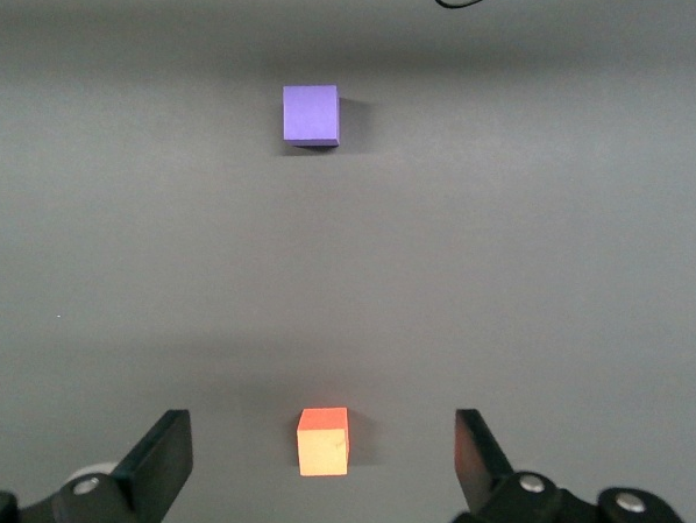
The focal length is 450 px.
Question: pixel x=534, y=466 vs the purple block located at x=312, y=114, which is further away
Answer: Pixel x=534, y=466.

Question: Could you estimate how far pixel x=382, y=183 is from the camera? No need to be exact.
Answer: 582 mm.

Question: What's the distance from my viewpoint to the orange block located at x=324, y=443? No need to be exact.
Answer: 565 mm.

